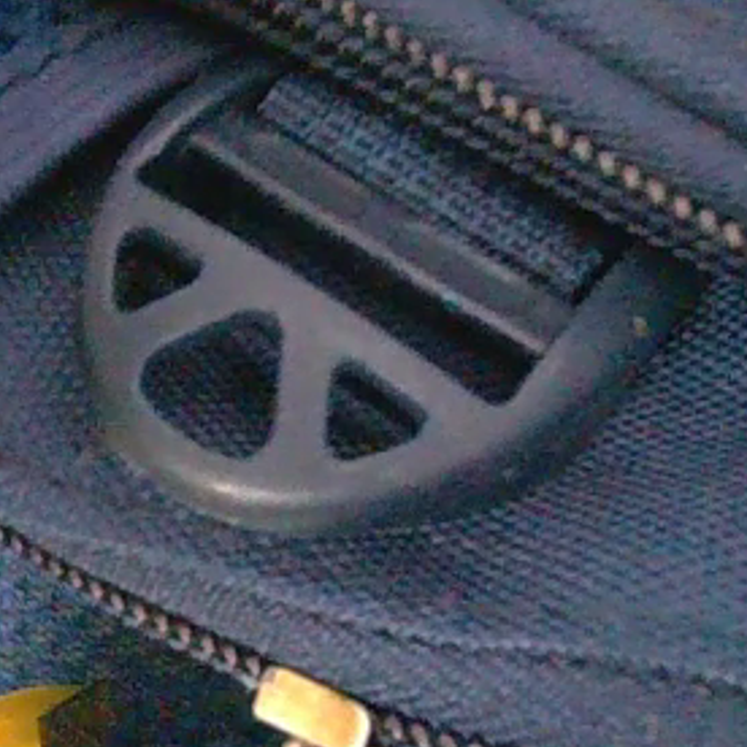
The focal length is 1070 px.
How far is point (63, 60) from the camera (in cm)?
7.3
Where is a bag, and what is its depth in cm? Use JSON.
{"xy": [723, 161], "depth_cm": 6.7}
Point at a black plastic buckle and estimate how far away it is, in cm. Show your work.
Position in the image: (315, 364)
Edge pixels: (95, 222), (571, 449)
Span in pixels = √((571 - 95)² + (449 - 222)²) = 527 px
Physical span ≈ 3.2 cm
Depth = focal length × physical span / span in pixels = 1070 × 3.2 / 527 = 6.5 cm
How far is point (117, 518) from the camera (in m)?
0.06
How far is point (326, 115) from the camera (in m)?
0.07
